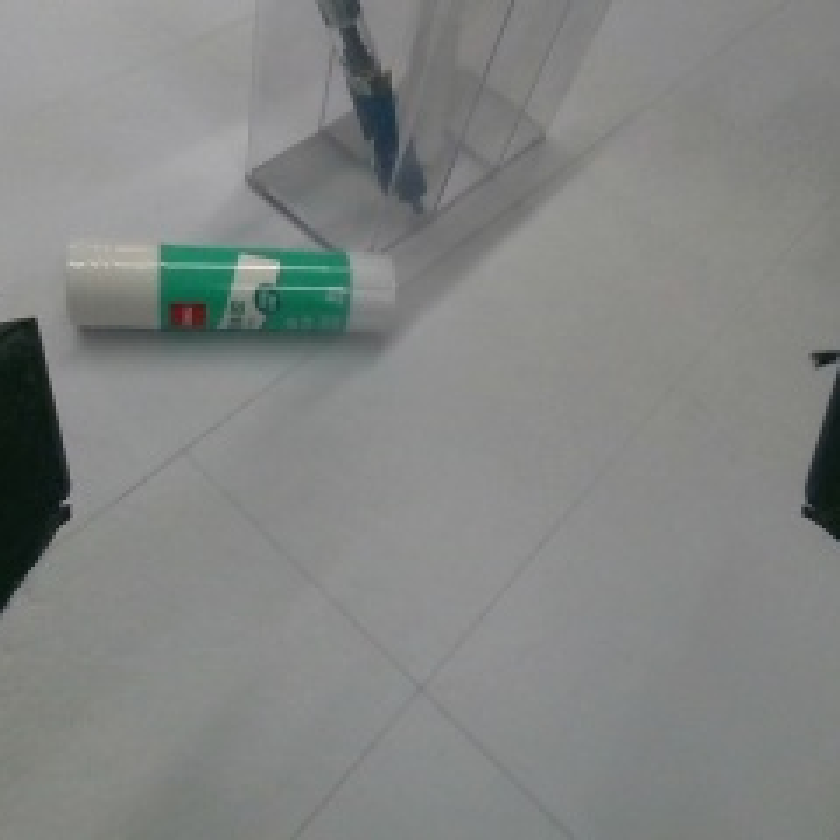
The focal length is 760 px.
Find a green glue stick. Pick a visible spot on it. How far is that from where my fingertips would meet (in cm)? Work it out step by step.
Where the fingertips would meet: pixel (418, 387), depth ~ 10.8 cm
Green glue stick: pixel (141, 288), depth ~ 21.6 cm
Ahead = object depth - fingertip depth = 21.6 - 10.8 = 10.8 cm
Right of the fingertips ~ -7.4 cm
Down from the fingertips ~ -3.3 cm
Total distance = sqrt(ahead**2 + right**2 + down**2) = sqrt(10.8**2 + (-7.4)**2 + (-3.3)**2) = 13.5 cm
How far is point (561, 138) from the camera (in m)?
0.328
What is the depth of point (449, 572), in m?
0.215
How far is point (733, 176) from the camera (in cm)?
34.1
